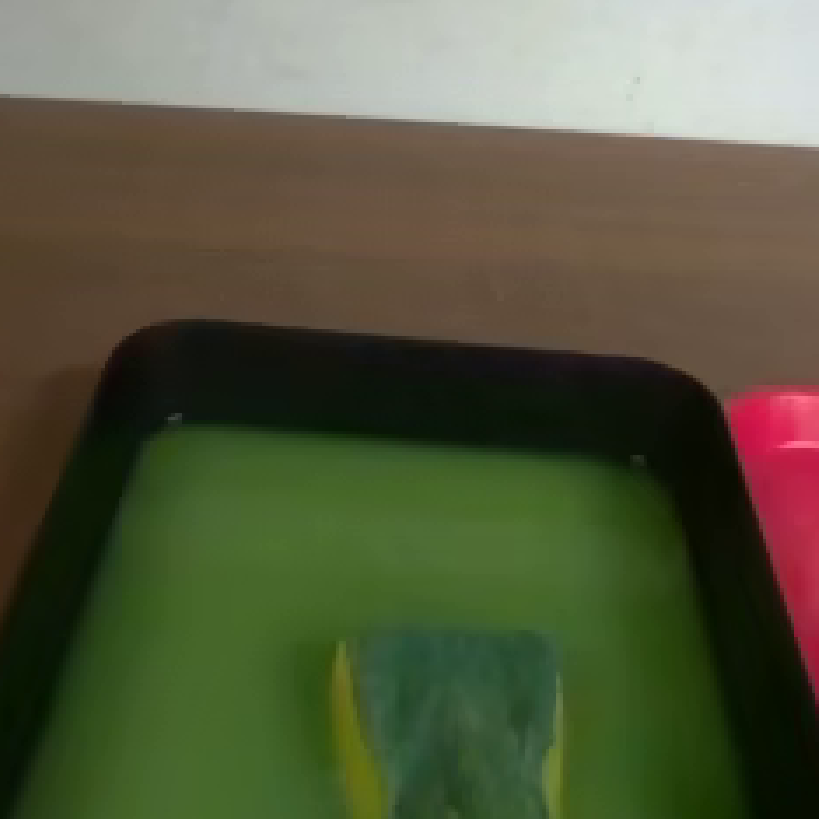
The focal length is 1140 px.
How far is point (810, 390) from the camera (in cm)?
39.3
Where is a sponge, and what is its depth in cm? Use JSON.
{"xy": [442, 694], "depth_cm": 26.0}
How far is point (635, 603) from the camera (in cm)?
32.0
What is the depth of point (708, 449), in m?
0.341
